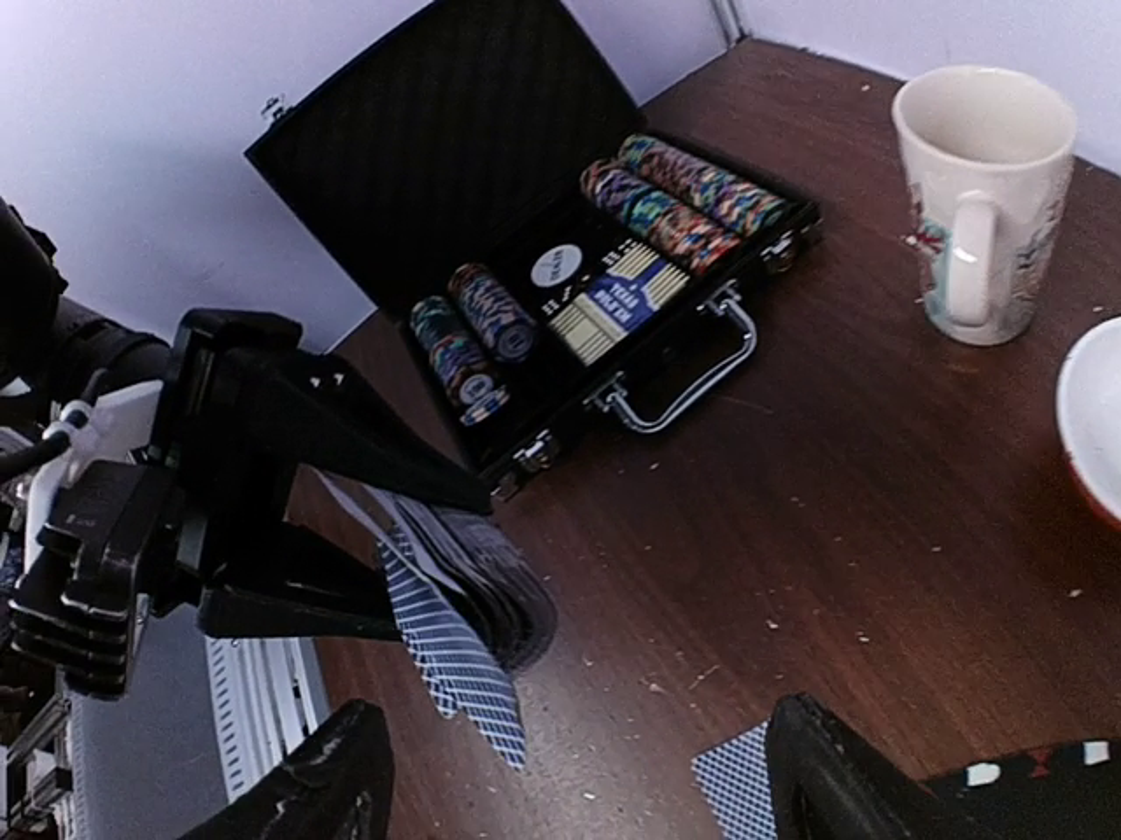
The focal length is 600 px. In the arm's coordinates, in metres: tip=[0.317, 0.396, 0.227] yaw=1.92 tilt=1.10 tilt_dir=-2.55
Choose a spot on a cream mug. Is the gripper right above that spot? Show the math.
Cream mug: pixel (987, 135)
Spot straight below the gripper: (758, 760)
Error right in the picture: about 0.202 m
Error up in the picture: about 0.248 m
Picture right, in the arm's axes = (cos(yaw), sin(yaw)) = (cos(1.92), sin(1.92)) = (-0.342, 0.940)
Picture up, in the arm's axes = (-sin(yaw), cos(yaw)) = (-0.940, -0.342)
Move = error right * picture right + error up * picture up = 0.202 * (-0.342, 0.940) + 0.248 * (-0.940, -0.342) = (-0.302, 0.105) m
New position = tip + move = (0.317, 0.396) + (-0.302, 0.105) = (0.015, 0.501) m
Distance to move = sqrt((-0.302)^2 + 0.105^2) = 0.320 m
Lined up (within 0.02 m)? 0.320 >= 0.02, so no
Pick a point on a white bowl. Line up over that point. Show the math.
White bowl: pixel (1088, 398)
Spot straight below the gripper: (758, 760)
Error right in the picture: about 0.204 m
Error up in the picture: about 0.122 m
Picture right, in the arm's axes = (cos(yaw), sin(yaw)) = (cos(1.92), sin(1.92)) = (-0.342, 0.940)
Picture up, in the arm's axes = (-sin(yaw), cos(yaw)) = (-0.940, -0.342)
Move = error right * picture right + error up * picture up = 0.204 * (-0.342, 0.940) + 0.122 * (-0.940, -0.342) = (-0.184, 0.150) m
New position = tip + move = (0.317, 0.396) + (-0.184, 0.150) = (0.133, 0.546) m
Distance to move = sqrt((-0.184)^2 + 0.150^2) = 0.237 m
Lined up already (within 0.02 m)? 0.237 >= 0.02, so no
